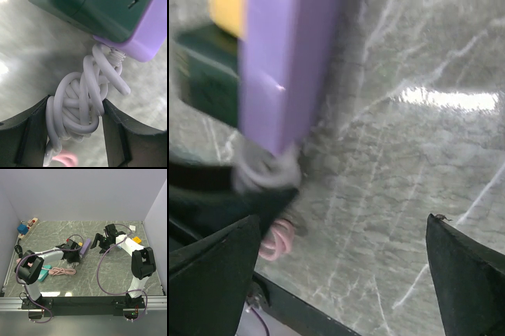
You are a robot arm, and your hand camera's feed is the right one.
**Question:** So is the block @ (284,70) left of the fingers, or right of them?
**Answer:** left

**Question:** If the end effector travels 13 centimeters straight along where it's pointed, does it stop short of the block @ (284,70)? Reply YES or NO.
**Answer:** NO.

